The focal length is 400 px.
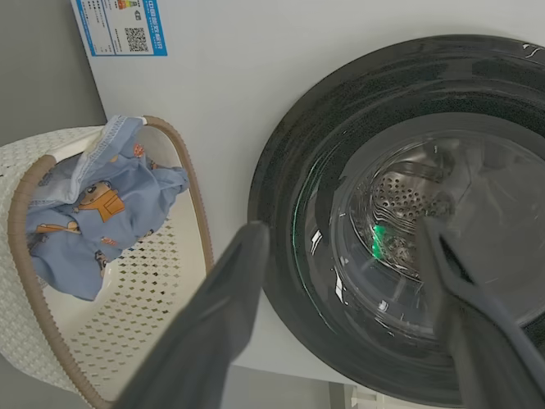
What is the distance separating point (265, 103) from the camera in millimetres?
438

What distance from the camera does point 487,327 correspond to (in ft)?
0.233

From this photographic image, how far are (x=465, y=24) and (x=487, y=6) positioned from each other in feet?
0.078

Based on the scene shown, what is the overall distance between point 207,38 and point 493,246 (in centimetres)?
41.4

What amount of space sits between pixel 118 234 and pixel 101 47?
0.215 metres

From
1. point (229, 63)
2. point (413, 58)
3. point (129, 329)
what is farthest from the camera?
point (129, 329)

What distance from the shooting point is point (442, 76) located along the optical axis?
1.110ft

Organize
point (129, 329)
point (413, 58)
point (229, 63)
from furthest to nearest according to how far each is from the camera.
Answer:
point (129, 329) → point (229, 63) → point (413, 58)

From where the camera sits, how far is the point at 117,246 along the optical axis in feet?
1.449

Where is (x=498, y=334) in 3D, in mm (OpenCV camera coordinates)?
(41, 24, 69)

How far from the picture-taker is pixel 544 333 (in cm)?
44.5

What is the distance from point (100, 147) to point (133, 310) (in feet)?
0.906

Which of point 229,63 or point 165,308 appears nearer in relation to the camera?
point 229,63

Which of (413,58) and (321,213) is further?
(321,213)

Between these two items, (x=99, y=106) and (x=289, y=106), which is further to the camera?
(x=99, y=106)

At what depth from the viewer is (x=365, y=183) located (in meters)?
0.490

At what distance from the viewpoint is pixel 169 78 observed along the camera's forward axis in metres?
0.464

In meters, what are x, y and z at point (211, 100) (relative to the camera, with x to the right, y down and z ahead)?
(-0.068, -0.116, 0.460)

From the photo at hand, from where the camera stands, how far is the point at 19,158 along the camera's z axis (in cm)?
36.1

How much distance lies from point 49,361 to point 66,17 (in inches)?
14.25

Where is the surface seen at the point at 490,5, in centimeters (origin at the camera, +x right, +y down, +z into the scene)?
(18.7, -17.3, 30.9)

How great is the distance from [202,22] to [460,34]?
0.257 meters

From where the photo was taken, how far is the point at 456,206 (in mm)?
475
